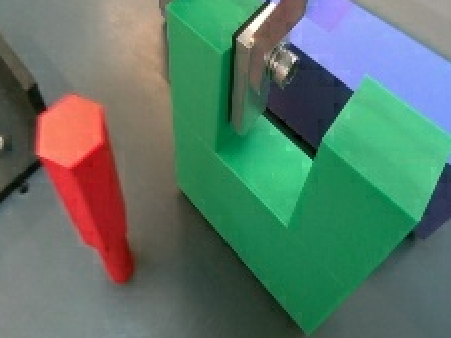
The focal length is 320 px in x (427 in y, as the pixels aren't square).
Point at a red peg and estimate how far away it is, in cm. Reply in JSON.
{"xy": [73, 145], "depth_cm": 9.8}
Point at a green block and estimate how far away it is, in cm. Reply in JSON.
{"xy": [311, 232], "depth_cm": 12.6}
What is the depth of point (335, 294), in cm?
13.3
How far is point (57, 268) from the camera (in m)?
0.180
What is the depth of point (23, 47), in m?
0.254
